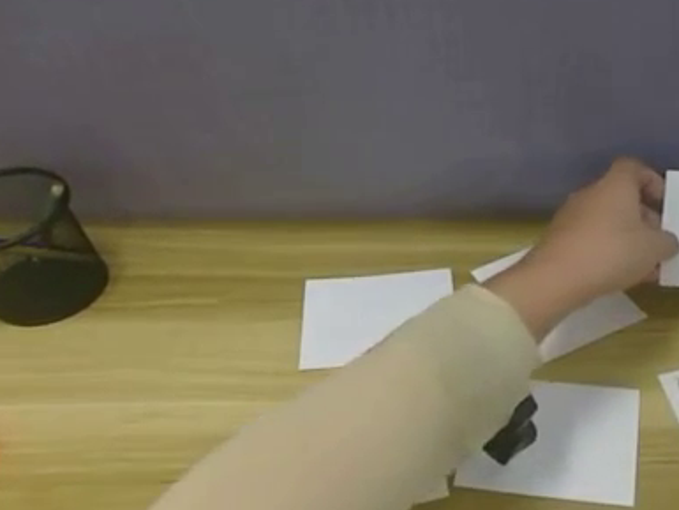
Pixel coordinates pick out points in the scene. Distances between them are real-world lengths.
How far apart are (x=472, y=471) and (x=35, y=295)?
0.354 meters

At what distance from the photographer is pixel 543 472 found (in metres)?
0.500

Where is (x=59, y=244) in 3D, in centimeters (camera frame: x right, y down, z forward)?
(-19.5, -1.0, 66.5)

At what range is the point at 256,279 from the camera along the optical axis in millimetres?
663

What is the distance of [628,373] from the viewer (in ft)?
1.788

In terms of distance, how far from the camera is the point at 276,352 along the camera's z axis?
0.613 metres

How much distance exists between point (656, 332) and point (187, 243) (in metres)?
0.376

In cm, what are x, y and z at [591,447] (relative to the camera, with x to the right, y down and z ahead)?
(15.7, 13.6, 50.6)

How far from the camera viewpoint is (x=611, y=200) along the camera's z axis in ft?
1.556

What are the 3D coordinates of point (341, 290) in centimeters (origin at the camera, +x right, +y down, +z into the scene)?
(0.3, 2.9, 63.8)

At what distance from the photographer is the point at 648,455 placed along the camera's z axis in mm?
496

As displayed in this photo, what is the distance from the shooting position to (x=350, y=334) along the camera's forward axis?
60.7 centimetres

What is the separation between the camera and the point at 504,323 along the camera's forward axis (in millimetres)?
410

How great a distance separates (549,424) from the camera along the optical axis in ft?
1.727
